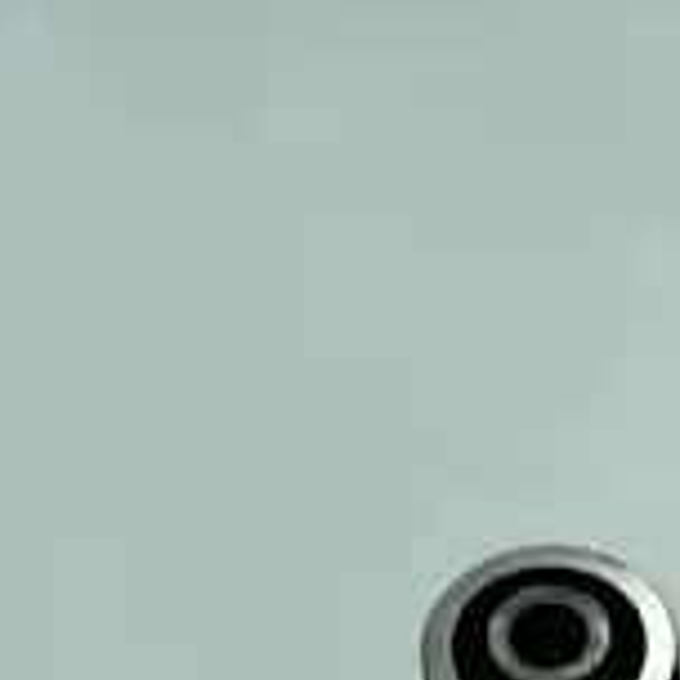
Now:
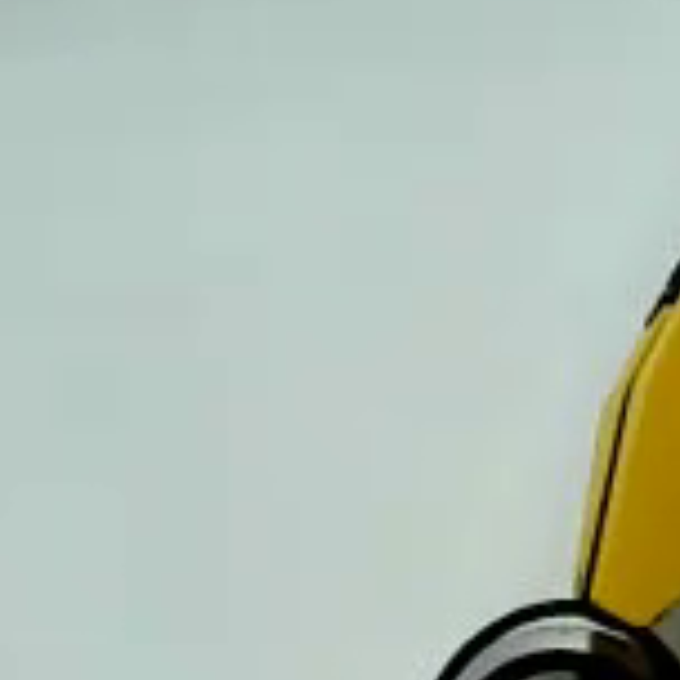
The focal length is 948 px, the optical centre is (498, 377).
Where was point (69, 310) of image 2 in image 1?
[120, 240]
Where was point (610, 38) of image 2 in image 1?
[661, 18]
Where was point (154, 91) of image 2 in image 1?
[215, 43]
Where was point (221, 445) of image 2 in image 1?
[257, 368]
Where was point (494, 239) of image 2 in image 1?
[533, 196]
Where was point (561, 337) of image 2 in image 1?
[589, 290]
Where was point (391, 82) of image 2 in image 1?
[446, 47]
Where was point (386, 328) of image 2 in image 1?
[423, 272]
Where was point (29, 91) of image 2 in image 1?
[93, 37]
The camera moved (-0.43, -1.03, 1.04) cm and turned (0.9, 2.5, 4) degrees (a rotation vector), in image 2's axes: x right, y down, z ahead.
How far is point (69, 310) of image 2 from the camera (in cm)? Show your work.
Match in image 1: (120, 240)
Lens distortion: too large to triangulate
Estimated depth ≈ 26.9 cm
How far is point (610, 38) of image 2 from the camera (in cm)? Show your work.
Match in image 1: (661, 18)
Lens distortion: too large to triangulate
Estimated depth ≈ 38.8 cm
